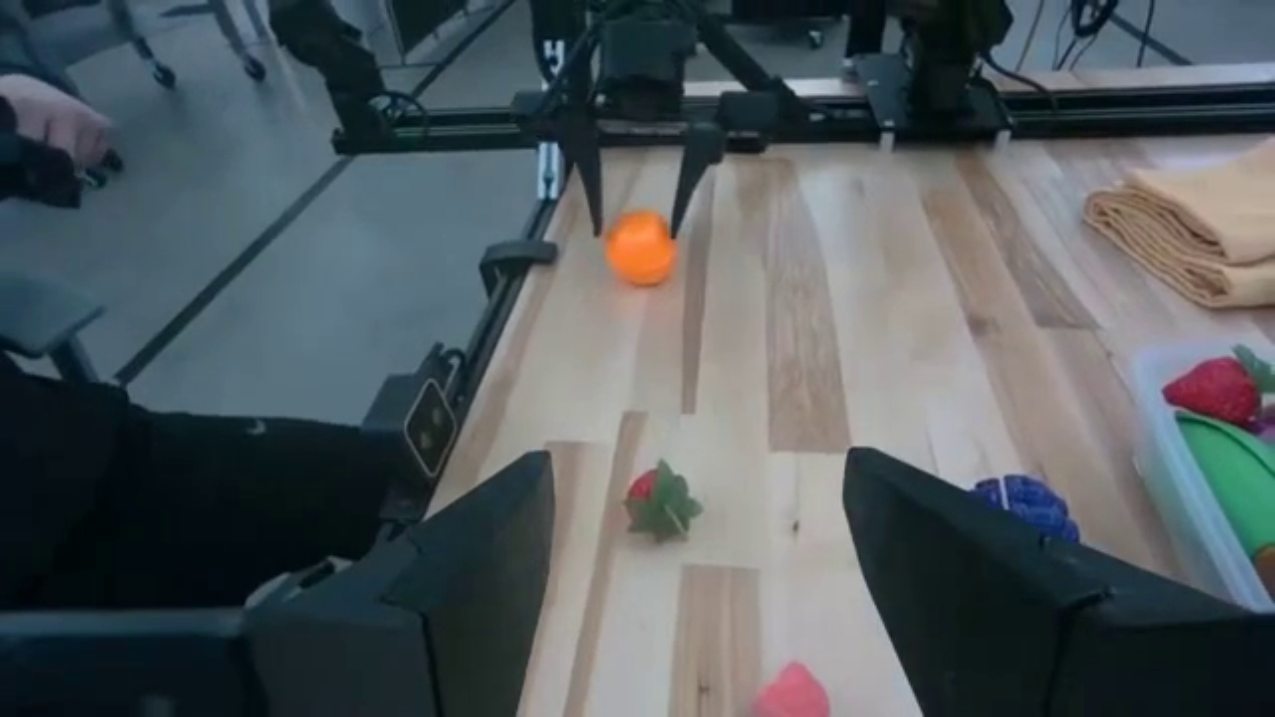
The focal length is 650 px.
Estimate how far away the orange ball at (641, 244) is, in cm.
48.5
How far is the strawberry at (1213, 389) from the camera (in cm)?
32.5
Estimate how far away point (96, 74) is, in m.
4.059
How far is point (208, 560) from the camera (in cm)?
66.6
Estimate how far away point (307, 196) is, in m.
2.650
